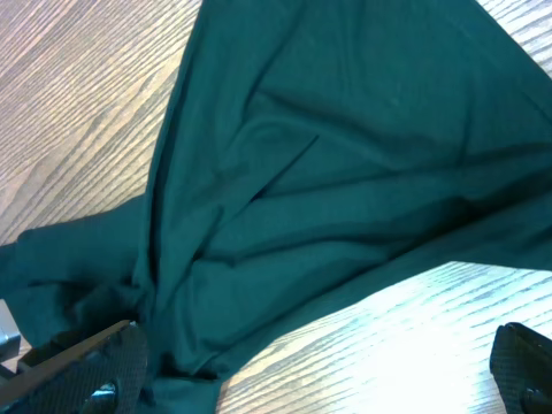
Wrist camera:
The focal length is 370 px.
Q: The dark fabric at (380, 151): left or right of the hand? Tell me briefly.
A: Easy: right.
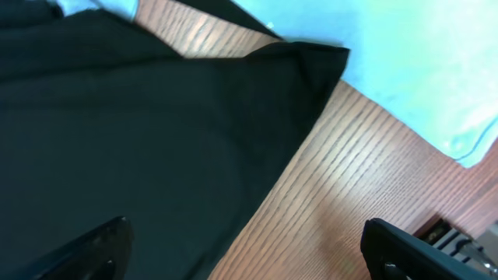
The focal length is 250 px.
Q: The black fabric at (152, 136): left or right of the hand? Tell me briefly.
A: Easy: left.
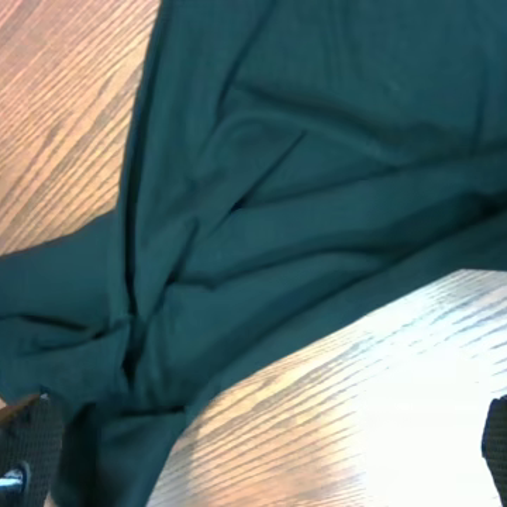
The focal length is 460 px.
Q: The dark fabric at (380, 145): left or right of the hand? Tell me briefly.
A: Easy: right.
